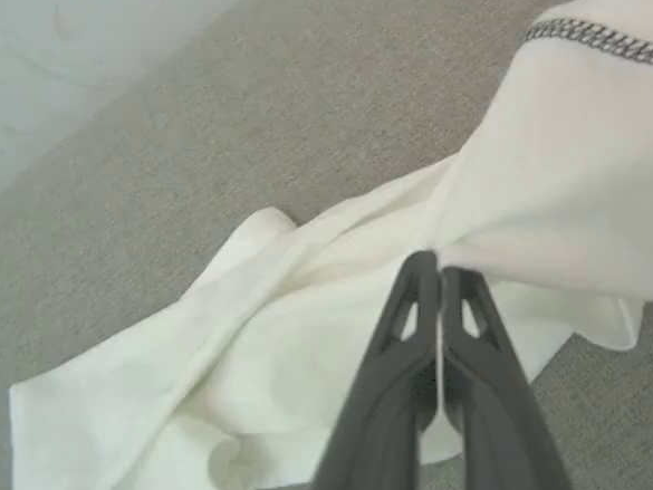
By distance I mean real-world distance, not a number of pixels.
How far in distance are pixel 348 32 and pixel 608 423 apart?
22.4 cm

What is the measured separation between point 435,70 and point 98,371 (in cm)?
18.9

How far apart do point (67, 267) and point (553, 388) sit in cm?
24.8

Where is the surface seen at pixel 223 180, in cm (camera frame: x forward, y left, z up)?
(28.3, 4.8, 3.1)

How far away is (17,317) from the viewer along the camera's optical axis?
31.9 cm

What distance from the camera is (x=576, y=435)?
0.537ft

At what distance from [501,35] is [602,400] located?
16.1 centimetres

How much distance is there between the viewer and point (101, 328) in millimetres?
282

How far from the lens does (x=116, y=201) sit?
32.0cm

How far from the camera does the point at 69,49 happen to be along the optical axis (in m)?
0.462

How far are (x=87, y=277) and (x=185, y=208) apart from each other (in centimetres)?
6.0

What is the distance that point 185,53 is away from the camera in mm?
365

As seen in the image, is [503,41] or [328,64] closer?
[503,41]

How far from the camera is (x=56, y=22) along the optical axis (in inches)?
17.42

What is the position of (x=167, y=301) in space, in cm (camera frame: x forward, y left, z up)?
(26.6, 6.7, -2.4)

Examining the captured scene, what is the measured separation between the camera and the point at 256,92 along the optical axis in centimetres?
30.5

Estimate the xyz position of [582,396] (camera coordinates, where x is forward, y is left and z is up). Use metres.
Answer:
(0.165, -0.079, -0.049)

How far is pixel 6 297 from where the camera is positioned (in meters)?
0.333

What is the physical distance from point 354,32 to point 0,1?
0.907 ft
